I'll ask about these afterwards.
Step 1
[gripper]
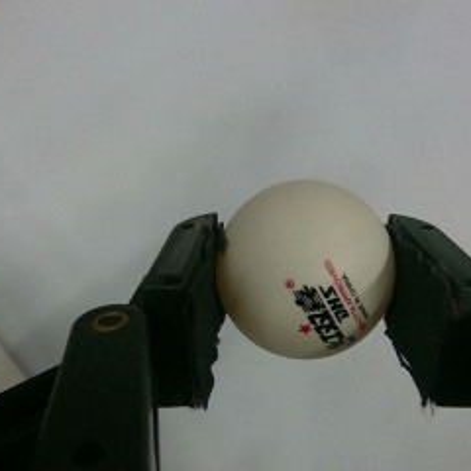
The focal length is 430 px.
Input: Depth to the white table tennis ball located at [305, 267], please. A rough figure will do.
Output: 86 millimeters.
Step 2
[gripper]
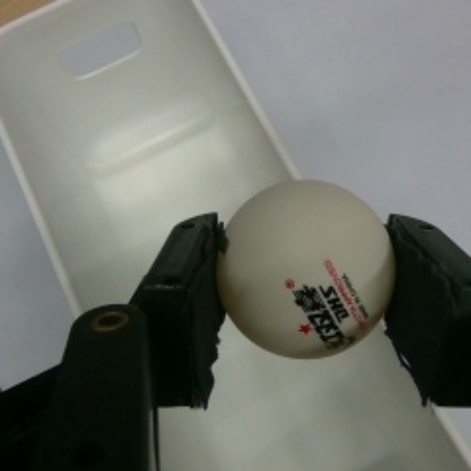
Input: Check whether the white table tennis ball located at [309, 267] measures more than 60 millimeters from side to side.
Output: No.
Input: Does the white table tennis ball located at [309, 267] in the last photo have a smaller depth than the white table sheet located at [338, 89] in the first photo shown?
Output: Yes.
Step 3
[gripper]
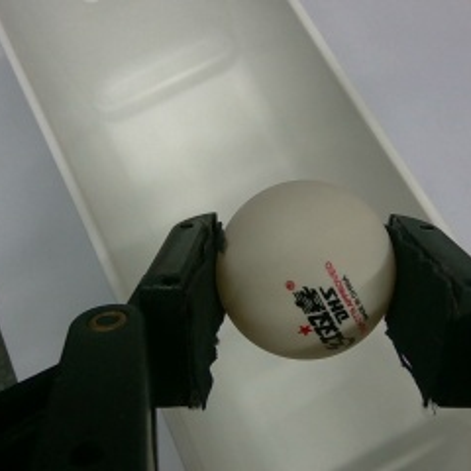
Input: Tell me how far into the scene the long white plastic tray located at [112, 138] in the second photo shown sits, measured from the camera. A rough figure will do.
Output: 260 millimeters.
